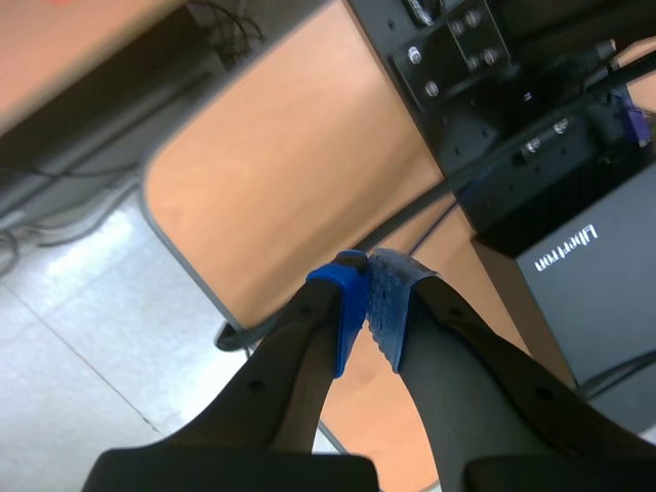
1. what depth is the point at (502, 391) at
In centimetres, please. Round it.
7
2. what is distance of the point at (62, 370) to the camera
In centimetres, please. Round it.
113
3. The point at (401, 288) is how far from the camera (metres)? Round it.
0.11
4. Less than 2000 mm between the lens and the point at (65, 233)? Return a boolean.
true
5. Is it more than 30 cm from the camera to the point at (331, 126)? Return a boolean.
true
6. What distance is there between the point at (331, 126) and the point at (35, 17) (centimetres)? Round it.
25
